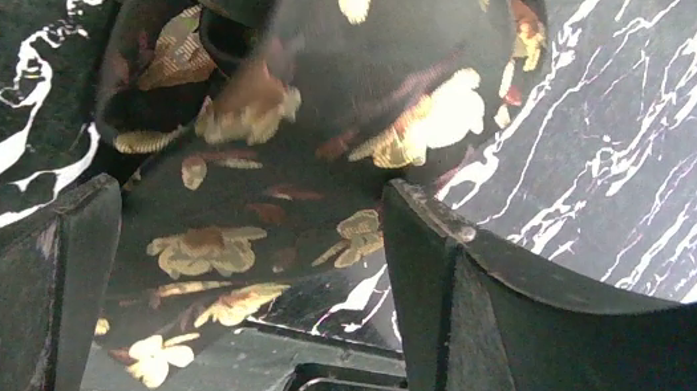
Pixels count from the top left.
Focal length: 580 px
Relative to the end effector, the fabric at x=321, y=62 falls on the right.
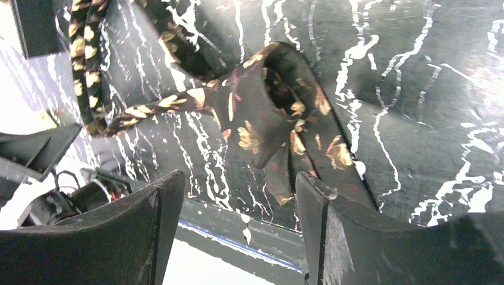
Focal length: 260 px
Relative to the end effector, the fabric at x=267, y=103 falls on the right.
